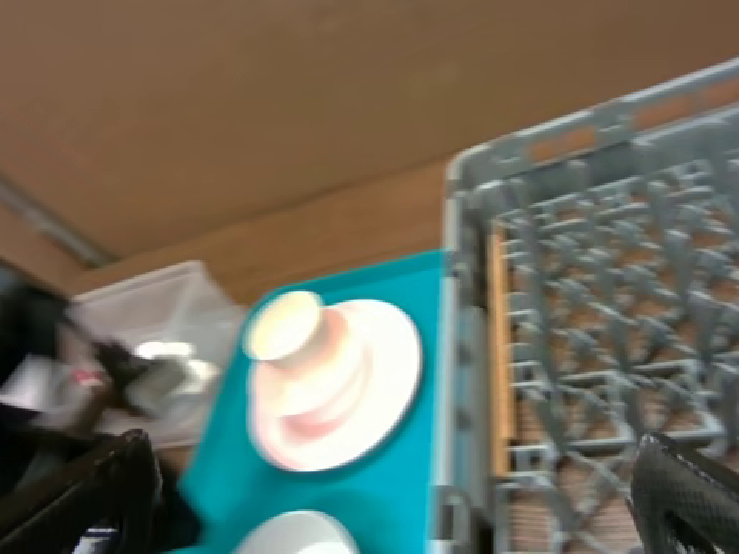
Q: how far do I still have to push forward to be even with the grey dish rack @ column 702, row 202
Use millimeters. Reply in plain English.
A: For the fingertips to be even with the grey dish rack, the arm must advance 350 mm.
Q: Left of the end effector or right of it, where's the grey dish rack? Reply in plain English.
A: The side of the gripper that the grey dish rack is on is the right.
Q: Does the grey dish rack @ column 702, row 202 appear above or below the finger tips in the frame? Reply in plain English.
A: In the frame, the grey dish rack @ column 702, row 202 is above the finger tips.
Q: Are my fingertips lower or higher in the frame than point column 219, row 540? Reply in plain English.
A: In the frame, the fingertips appear higher than point column 219, row 540.
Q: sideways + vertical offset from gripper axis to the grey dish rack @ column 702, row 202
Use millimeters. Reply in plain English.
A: Aligning the claw with the grey dish rack @ column 702, row 202 in the gripper frame takes 268 mm right and 51 mm down.
